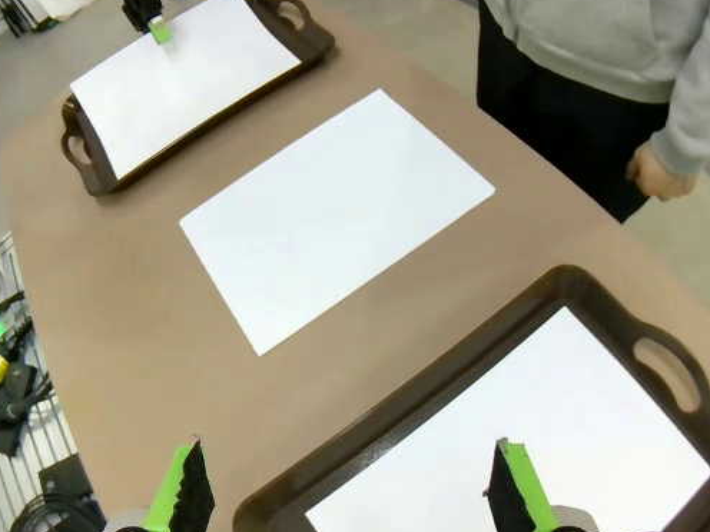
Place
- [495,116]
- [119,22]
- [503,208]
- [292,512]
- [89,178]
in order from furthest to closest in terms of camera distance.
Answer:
[119,22]
[495,116]
[89,178]
[503,208]
[292,512]

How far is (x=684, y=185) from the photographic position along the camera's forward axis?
534 mm

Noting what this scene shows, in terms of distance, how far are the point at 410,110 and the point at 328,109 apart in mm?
103

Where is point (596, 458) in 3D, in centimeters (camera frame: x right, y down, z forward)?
(20.4, 15.8, 38.1)

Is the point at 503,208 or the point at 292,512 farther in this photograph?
the point at 503,208

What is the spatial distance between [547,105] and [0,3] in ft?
12.846

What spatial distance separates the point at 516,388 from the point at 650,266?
0.633ft

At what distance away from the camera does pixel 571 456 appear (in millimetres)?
386

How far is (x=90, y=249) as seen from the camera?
1.975ft

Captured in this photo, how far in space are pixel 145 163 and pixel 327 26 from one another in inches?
13.24

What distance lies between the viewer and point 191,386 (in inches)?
19.15

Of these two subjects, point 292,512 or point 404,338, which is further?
point 404,338

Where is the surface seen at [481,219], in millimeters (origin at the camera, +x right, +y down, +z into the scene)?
(129, -48, 517)

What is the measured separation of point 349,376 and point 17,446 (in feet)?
1.887

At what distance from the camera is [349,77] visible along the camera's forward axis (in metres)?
0.656

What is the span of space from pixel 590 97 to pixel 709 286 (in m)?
1.066

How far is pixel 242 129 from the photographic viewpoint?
0.645 m

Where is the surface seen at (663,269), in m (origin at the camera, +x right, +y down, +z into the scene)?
(0.309, -0.001, 0.456)

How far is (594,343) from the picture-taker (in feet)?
1.405

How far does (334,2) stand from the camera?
2.253m

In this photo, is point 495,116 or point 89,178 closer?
point 89,178

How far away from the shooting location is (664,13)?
42.7 centimetres

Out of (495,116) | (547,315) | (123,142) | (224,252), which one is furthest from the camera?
(495,116)
